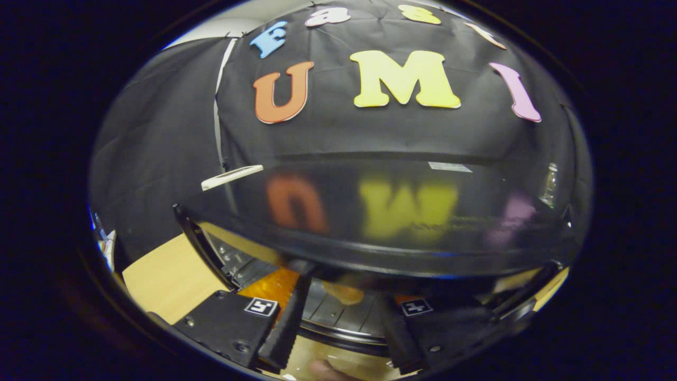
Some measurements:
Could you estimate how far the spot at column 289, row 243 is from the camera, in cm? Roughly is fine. About 7 cm
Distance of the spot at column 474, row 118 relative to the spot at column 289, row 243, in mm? About 606 mm
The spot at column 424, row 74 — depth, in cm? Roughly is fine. About 39 cm
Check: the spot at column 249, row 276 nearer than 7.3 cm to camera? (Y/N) N
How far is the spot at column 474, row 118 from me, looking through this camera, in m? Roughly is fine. About 0.36 m
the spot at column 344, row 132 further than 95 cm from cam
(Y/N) N
